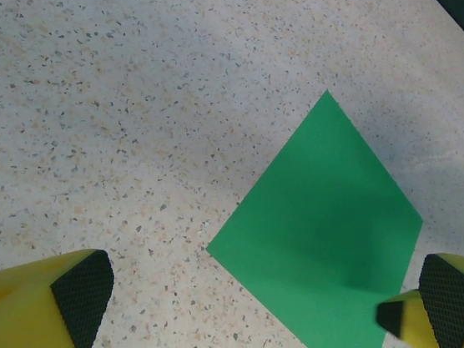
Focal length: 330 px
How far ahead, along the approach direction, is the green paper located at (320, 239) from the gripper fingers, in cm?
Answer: Around 14.0 cm to go.
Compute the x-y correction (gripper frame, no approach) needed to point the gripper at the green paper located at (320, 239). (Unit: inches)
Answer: The gripper should go 1.8 in to the right and 4.6 in down.
